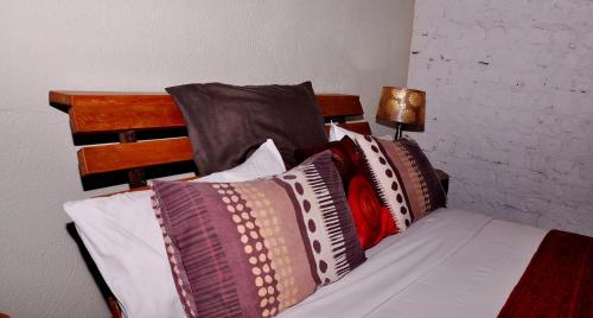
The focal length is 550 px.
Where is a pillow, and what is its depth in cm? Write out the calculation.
Pixel: (248, 121)
Edges: (185, 121), (323, 120)
Size in the image = √((323 − 185)² + (121 − 120)²) = 138 px
Physical size ≈ 54.5 cm
Distance = focal length × physical size / size in the image = 550 × 54.5 / 138 = 217.2 cm
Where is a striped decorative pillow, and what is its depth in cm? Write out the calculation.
Pixel: (402, 178)
Edges: (368, 135), (427, 212)
Size in the image = √((427 − 368)² + (212 − 135)²) = 97 px
Physical size ≈ 42.3 cm
Distance = focal length × physical size / size in the image = 550 × 42.3 / 97 = 239.8 cm
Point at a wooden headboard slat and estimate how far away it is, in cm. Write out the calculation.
Pixel: (154, 110)
Edges: (52, 103), (361, 108)
Size in the image = √((361 − 52)² + (108 − 103)²) = 309 px
Physical size ≈ 110.9 cm
Distance = focal length × physical size / size in the image = 550 × 110.9 / 309 = 197.4 cm
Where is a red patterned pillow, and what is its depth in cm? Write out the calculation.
Pixel: (358, 191)
Edges: (332, 141), (382, 237)
Size in the image = √((382 − 332)² + (237 − 141)²) = 108 px
Physical size ≈ 43.3 cm
Distance = focal length × physical size / size in the image = 550 × 43.3 / 108 = 220.5 cm
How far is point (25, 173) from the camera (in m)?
1.962
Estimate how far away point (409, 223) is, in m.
2.371
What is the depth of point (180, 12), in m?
2.313
